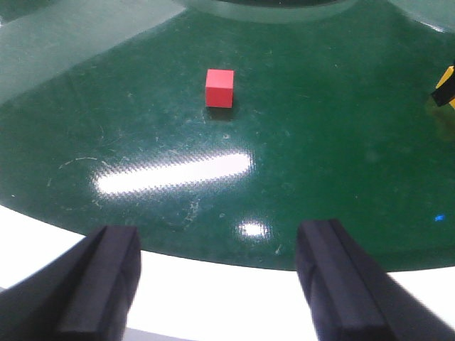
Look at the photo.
The physical length of the small red cube @ x=220, y=79 comes to roughly two inches.
